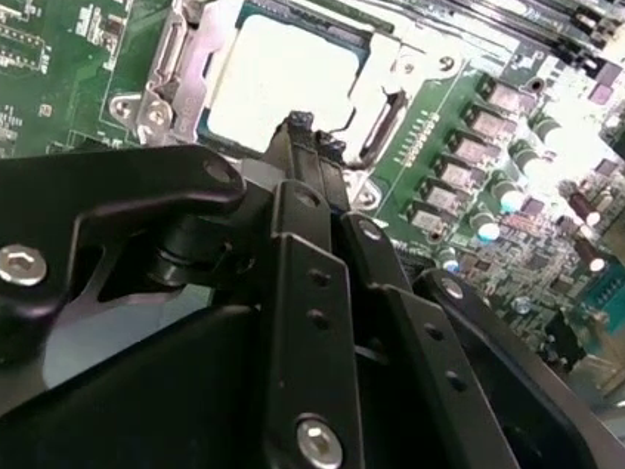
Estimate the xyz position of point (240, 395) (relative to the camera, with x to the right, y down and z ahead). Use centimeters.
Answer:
(-0.9, 2.0, 7.4)

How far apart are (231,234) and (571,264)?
178 mm

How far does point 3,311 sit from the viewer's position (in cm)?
6.4

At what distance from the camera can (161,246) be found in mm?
105

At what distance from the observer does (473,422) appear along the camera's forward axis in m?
0.080

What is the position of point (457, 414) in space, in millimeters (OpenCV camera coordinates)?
(18, 23, 79)

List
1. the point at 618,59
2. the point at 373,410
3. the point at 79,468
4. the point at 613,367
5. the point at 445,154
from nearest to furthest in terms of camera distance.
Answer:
the point at 79,468, the point at 373,410, the point at 618,59, the point at 445,154, the point at 613,367

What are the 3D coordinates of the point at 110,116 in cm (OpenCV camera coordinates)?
(-7.0, -4.1, 19.7)

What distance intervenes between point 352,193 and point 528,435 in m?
0.124

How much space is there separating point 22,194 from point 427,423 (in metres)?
0.063

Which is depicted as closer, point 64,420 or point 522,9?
point 64,420

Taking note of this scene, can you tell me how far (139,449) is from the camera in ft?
0.201

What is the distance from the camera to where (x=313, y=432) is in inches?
2.57

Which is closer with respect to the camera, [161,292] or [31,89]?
[161,292]

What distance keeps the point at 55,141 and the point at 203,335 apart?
0.495ft

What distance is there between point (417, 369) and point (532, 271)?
17.3 centimetres

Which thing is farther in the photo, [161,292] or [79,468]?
[161,292]

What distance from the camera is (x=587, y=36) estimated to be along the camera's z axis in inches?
7.14

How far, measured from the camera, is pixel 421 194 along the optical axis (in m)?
0.218

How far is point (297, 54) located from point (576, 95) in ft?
0.314

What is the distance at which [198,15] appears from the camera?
0.176 m

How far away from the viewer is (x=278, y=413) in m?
0.065

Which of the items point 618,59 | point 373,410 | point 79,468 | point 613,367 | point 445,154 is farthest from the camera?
point 613,367
